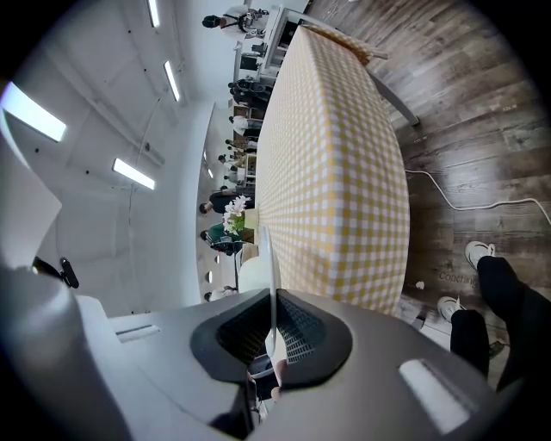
### Estimate how far from the lens point <318, 108> is. Tell me briefly.
Close to 14.5 centimetres.

### ok so point <390, 251> and point <201, 122>, which one is further away from the camera in this shot
Answer in a sentence.
Point <201, 122> is more distant.

### Need the farther of point <389, 201> and point <179, 164> from the camera. Tell me briefly.
Point <179, 164>.

### Which is the far one, point <280, 164> or point <159, 200>? Answer in a sentence.
The farther one is point <159, 200>.

### How far are point <389, 201> and point <159, 200> from each other? Tell me briefly.
Around 446.2 centimetres, point to point.

